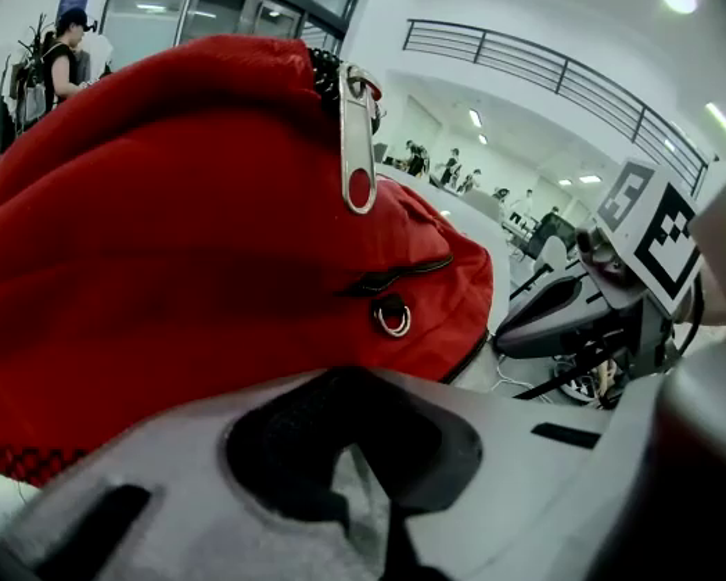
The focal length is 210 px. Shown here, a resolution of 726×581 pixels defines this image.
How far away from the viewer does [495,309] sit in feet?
0.783

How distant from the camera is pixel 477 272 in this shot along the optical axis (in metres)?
0.225

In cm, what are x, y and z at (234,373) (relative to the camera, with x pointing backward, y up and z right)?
(-7.5, -3.5, -5.1)

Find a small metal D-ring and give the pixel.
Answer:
(392, 318)

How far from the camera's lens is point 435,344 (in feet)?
0.482

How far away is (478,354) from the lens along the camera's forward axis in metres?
0.174

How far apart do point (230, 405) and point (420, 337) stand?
0.121m

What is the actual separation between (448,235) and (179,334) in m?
0.283

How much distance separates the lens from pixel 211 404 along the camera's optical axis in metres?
0.066

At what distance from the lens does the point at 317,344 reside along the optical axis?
10.1 cm

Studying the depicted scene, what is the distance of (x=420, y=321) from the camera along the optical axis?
156 millimetres

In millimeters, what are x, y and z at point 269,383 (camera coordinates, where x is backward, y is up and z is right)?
(-88, -44, -42)

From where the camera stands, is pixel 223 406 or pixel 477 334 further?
pixel 477 334

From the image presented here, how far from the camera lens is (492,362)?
173 mm

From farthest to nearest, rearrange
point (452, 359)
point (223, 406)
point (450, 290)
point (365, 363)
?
point (450, 290), point (452, 359), point (365, 363), point (223, 406)

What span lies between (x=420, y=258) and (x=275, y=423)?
0.121 metres

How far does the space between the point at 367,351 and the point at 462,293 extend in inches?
5.06

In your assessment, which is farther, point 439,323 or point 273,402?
point 439,323
